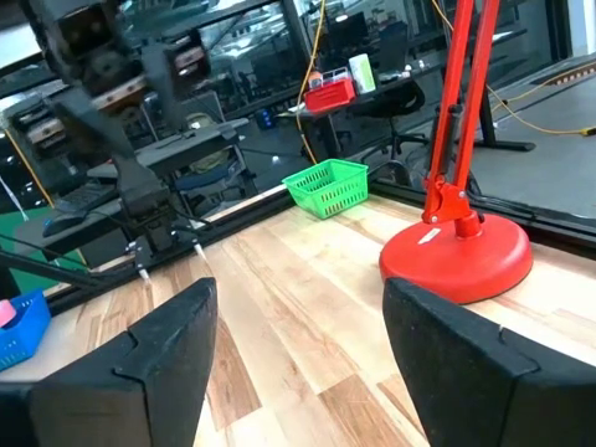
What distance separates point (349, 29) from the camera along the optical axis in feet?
11.63

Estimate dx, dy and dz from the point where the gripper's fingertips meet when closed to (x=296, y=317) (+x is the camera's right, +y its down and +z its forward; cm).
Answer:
(-0.5, 8.5, 33.9)

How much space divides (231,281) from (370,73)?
2199mm

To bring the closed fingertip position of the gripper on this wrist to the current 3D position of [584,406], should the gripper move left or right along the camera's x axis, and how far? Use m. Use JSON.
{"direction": "right", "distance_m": 0.032}

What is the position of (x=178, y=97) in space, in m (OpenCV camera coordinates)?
(-0.110, -0.115, 0.360)

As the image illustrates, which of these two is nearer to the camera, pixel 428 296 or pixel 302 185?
pixel 428 296

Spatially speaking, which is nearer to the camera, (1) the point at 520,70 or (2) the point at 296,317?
(2) the point at 296,317

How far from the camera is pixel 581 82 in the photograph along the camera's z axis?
13.016ft

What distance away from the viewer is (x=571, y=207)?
2092 mm

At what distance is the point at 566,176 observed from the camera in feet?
7.91

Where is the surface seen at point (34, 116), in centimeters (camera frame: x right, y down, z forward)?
(-22.3, -9.1, 32.1)

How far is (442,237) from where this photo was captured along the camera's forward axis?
1.464 feet

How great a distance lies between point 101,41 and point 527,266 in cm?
43.2

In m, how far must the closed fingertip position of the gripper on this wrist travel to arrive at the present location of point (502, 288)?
0.32

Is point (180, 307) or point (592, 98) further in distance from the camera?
point (592, 98)

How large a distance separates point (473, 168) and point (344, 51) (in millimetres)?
1525

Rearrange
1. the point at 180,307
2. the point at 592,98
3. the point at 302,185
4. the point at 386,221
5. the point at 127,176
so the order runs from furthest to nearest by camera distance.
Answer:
the point at 592,98 > the point at 302,185 > the point at 127,176 > the point at 386,221 > the point at 180,307

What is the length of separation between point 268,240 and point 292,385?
34.8 cm

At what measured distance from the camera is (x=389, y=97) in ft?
10.02

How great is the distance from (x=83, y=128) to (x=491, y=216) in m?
0.42

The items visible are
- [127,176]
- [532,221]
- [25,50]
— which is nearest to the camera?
[532,221]

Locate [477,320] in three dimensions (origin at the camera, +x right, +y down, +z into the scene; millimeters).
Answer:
(35, 19, 82)

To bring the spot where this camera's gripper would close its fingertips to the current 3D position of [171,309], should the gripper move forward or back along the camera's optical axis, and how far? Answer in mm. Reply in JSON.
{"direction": "back", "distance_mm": 27}

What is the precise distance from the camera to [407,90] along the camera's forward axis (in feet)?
9.78

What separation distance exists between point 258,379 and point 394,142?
140.82 inches

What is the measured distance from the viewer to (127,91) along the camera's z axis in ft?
1.17

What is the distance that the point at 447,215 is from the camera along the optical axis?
0.42 meters
